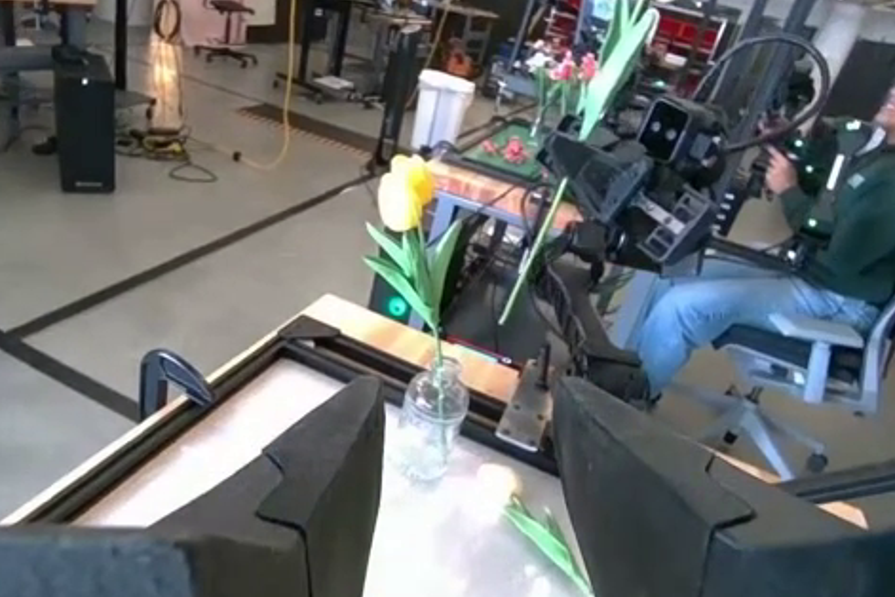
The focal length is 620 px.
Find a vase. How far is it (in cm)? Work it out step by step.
Pixel: (436, 398)
Opposite edges: (402, 411), (461, 427)
Size in the image = sqrt((461 - 402)^2 + (427 - 411)^2) = 61 px
Real size ≈ 6.3 cm
Depth = focal length * real size / size in the image = 620 * 6.3 / 61 = 64.0 cm
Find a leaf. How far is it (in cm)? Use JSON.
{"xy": [392, 251], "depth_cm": 55.1}
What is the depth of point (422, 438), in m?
0.637
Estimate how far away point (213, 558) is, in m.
0.037
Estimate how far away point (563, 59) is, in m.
1.955
